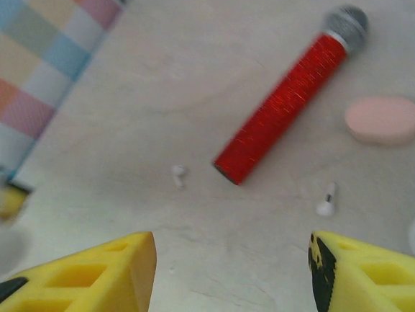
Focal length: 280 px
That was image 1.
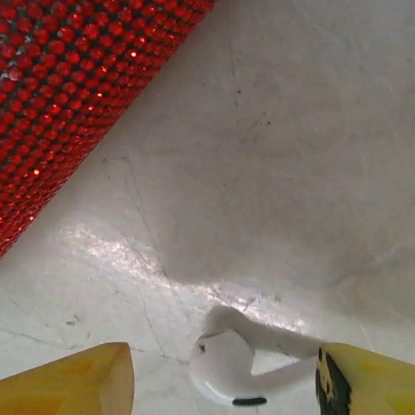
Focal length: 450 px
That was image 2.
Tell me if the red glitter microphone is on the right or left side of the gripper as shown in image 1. right
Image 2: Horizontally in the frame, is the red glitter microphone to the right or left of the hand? left
